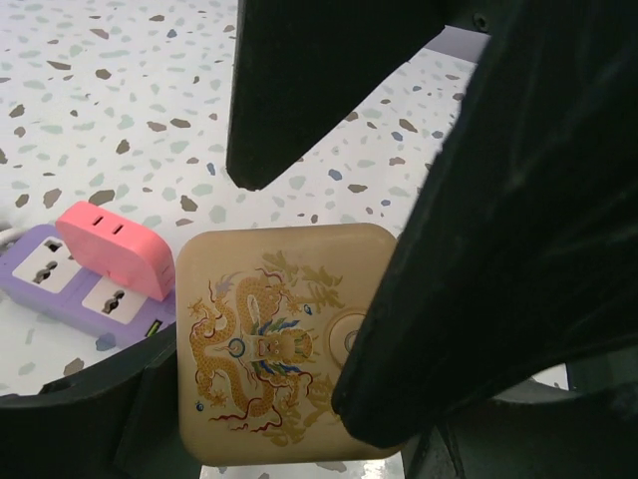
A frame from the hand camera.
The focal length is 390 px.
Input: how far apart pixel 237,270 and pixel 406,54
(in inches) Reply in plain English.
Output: Pixel 237,270 and pixel 406,54 are 3.3 inches apart.
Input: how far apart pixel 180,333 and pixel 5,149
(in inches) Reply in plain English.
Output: Pixel 180,333 and pixel 5,149 are 14.3 inches apart.
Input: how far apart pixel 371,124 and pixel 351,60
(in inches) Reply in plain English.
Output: Pixel 371,124 and pixel 351,60 are 13.4 inches apart.
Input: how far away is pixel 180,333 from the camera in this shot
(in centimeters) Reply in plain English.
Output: In camera coordinates, pixel 180,333 has a depth of 9.0 centimeters.
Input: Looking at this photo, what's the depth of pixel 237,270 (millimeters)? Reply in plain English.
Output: From where the picture was taken, pixel 237,270 is about 93 millimeters away.
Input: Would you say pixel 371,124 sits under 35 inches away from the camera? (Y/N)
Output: Y
